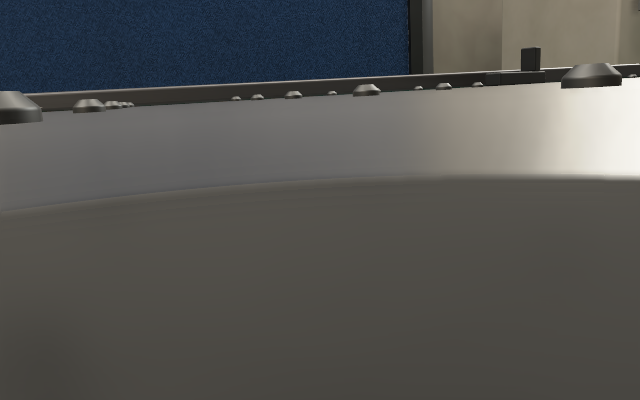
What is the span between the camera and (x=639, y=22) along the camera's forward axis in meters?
2.822

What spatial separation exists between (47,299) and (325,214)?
9.8 centimetres

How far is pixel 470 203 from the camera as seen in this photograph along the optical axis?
197mm

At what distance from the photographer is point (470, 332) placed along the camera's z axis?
0.094m

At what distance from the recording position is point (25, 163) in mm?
33

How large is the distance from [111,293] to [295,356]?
57mm

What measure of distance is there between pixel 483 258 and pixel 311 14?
117.70 inches

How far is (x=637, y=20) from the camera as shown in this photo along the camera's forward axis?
9.237 ft

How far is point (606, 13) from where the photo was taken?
9.337ft

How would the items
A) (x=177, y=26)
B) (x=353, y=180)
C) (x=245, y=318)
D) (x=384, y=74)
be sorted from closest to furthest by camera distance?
(x=245, y=318)
(x=353, y=180)
(x=177, y=26)
(x=384, y=74)

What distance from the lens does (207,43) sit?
2.791m

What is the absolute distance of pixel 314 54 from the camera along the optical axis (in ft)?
9.759

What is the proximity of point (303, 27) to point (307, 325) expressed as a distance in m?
2.998

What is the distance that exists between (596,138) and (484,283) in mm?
94

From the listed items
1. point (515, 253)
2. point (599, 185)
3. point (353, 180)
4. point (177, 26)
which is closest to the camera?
point (515, 253)

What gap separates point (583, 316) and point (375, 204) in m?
0.112

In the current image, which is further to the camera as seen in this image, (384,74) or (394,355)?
(384,74)

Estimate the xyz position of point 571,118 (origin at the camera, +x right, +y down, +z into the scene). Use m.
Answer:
(0.021, -0.007, 0.044)

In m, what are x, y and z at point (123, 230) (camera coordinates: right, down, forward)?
(-0.070, 0.011, 0.186)

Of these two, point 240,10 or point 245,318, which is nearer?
point 245,318

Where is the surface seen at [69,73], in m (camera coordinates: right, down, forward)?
(-1.250, -0.631, 2.617)

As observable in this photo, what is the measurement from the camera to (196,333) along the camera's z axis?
100 millimetres

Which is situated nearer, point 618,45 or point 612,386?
point 612,386
